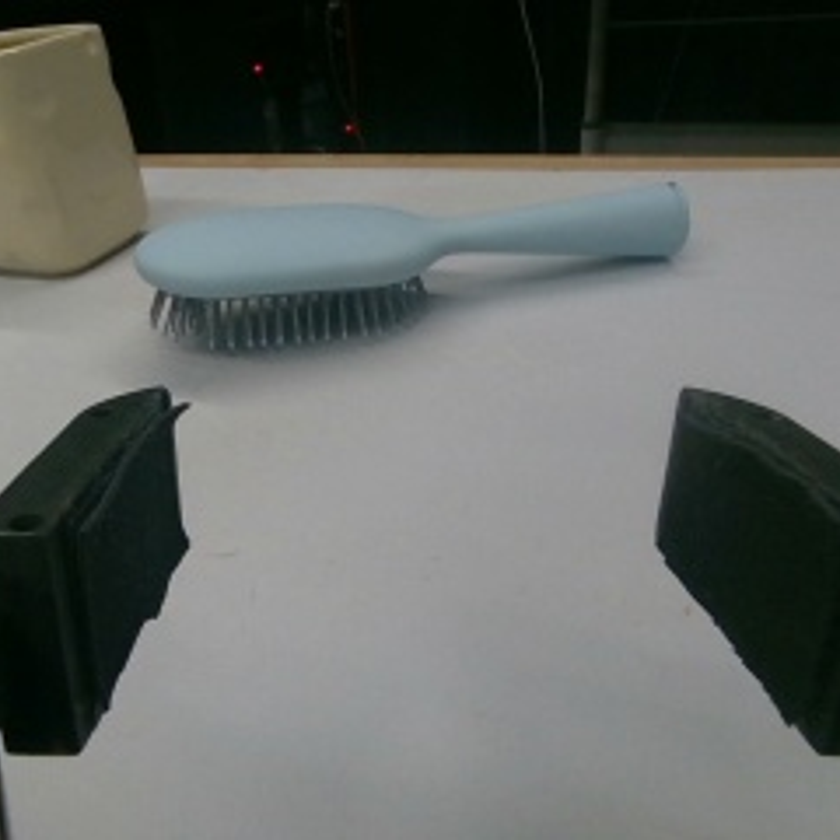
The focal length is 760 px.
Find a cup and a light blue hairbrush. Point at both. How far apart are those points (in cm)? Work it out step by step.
Cup: pixel (12, 103), depth: about 33.9 cm
Light blue hairbrush: pixel (292, 274), depth: about 27.0 cm
Gap across the image: about 16.0 cm
Depth gap = 33.9 - 27.0 = 6.9 cm
Straight-line distance = sqrt(gap across the image^2 + depth gap^2) = sqrt(16.0^2 + 6.9^2) = 17.4 cm
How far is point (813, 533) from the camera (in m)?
0.075
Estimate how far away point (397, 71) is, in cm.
176.1
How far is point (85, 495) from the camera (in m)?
0.078
